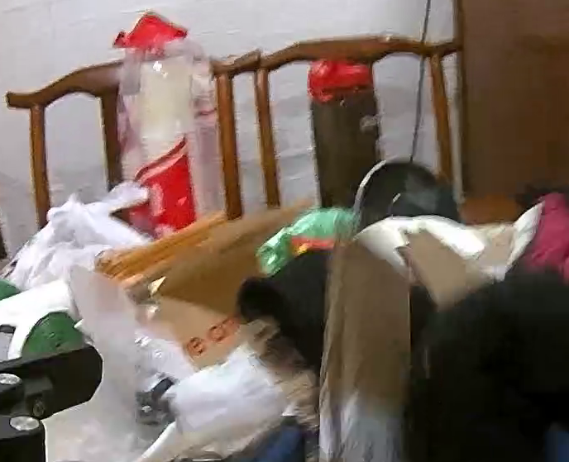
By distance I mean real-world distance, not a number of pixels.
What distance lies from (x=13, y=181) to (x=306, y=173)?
747 mm

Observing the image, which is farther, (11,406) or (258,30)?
(258,30)

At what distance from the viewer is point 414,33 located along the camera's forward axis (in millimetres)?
1457

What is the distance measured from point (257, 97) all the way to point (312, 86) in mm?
710

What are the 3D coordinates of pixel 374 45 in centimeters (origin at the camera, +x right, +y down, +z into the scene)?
(17.4, -38.8, 124.3)

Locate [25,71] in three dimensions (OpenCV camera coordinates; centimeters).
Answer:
(-65.3, -39.0, 140.0)

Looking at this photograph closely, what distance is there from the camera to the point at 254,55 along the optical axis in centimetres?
107.9

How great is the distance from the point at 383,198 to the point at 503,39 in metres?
0.950

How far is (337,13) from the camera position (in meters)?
1.428

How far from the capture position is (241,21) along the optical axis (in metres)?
1.406

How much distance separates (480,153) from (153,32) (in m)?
1.044

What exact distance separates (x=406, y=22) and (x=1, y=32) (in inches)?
39.82

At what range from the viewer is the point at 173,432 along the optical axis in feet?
0.780

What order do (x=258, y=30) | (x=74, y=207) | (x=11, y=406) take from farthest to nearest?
(x=258, y=30)
(x=74, y=207)
(x=11, y=406)

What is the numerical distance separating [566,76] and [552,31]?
0.101 m

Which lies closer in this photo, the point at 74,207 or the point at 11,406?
the point at 11,406

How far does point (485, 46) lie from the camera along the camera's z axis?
1309 millimetres

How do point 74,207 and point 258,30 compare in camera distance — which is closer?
point 74,207

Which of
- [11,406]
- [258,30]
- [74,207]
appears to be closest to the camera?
[11,406]

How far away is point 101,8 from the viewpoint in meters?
1.362

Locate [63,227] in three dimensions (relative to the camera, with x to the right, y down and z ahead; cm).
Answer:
(-20.3, -0.6, 53.9)

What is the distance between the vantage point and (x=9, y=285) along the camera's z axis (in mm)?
467

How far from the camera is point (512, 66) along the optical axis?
1.183 metres
